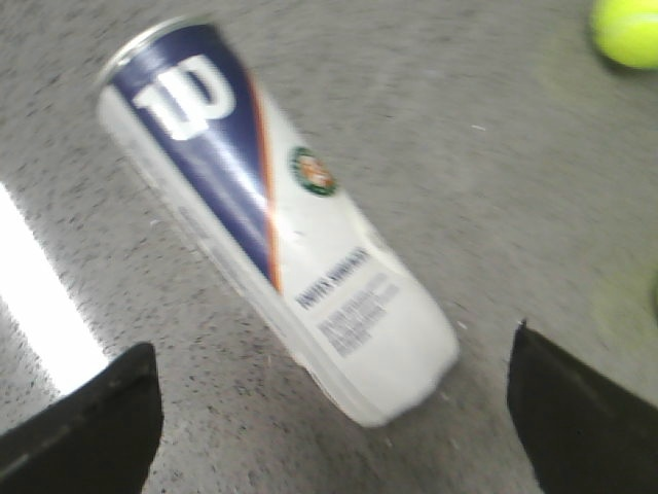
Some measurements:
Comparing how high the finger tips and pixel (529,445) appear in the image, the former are higher.
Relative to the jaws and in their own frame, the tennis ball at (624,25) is 0.187 m to the right, 0.082 m up and 0.258 m forward.
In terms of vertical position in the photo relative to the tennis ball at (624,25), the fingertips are further down.
